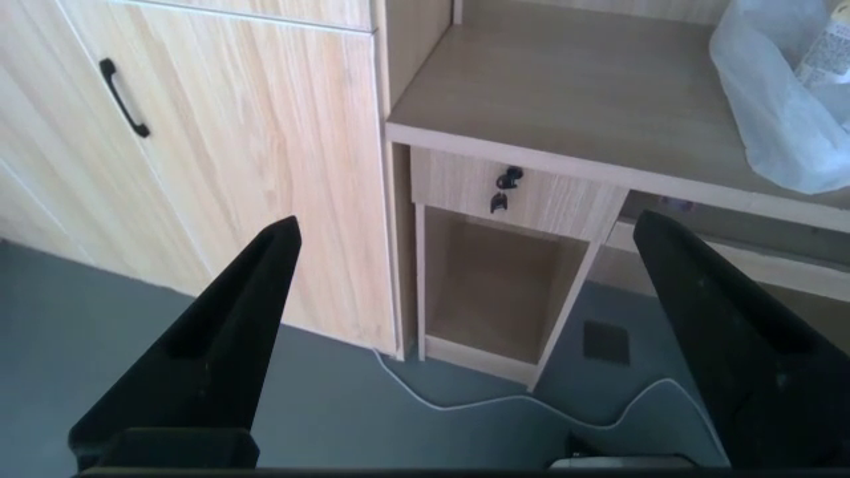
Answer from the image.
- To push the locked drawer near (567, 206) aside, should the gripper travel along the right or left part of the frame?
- right
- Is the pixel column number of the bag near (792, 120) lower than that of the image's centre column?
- no
